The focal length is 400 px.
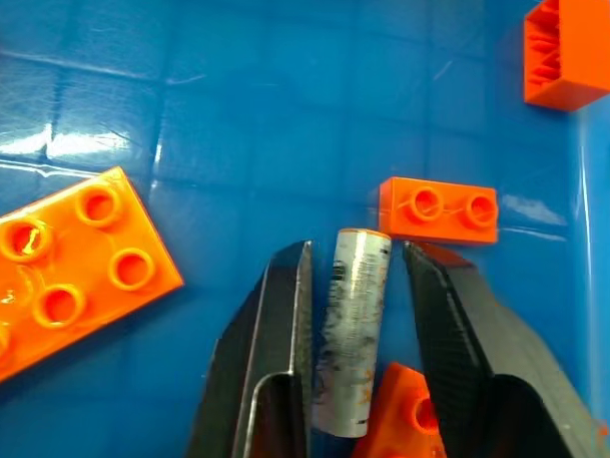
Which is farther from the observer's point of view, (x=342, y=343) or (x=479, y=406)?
(x=342, y=343)

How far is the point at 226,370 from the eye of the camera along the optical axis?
63mm

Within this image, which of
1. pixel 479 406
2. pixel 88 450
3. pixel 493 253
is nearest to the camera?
pixel 479 406

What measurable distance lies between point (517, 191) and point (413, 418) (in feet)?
0.272

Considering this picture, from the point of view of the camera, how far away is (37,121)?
4.04 inches

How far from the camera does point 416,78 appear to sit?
5.25 inches

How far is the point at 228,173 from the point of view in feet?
0.367

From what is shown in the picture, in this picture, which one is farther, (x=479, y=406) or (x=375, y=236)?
(x=375, y=236)

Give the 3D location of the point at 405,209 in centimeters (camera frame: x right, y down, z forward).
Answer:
(2.8, -0.5, 11.3)

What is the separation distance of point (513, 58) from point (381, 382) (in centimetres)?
12.3

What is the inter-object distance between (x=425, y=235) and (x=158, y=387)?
3.20 inches

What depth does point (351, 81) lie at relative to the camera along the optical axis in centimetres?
12.7

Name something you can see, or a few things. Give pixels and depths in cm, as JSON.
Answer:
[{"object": "silvery battery", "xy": [354, 327], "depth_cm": 10.0}]

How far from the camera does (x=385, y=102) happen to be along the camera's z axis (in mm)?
129

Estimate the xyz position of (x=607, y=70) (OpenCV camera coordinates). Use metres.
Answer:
(0.100, -0.052, 0.131)

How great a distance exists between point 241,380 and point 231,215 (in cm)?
5.7

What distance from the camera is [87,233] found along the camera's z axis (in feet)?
0.298

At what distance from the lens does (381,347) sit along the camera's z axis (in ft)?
0.367
